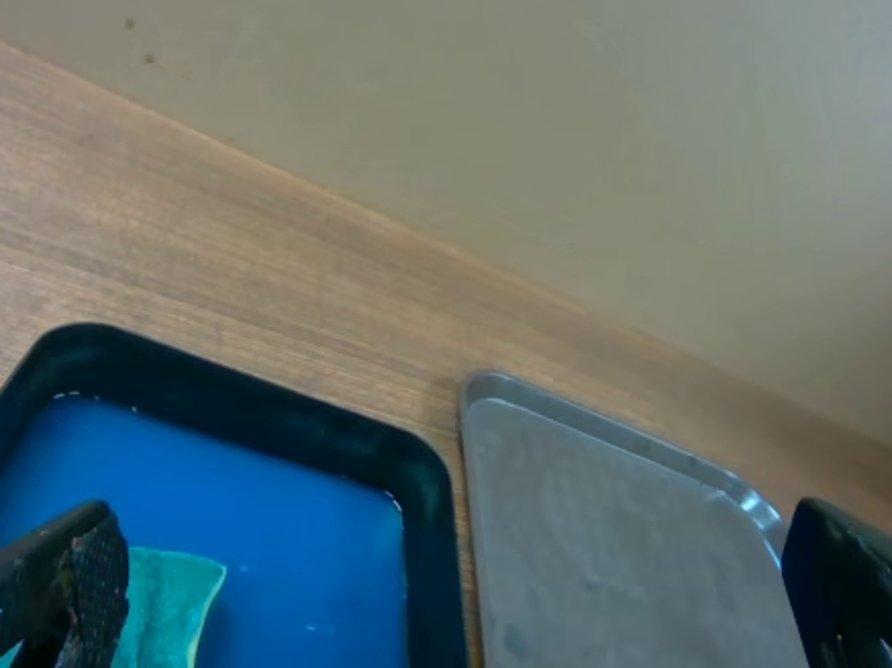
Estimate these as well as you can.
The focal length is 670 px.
Say how far the tool tip is from the tray at (629, 542). Report lengths in cm. Tell me briefly. -> Distance from the fingertips to the tray at (629, 542): 35.9 centimetres.
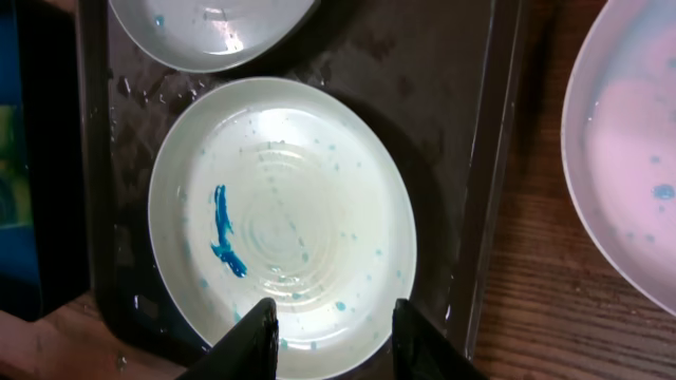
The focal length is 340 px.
Say how far the tool tip is from the tray at (414, 59). Report lengths in cm. Tell me briefly. -> Distance from the fingertips to the tray at (414, 59): 14.2 centimetres.
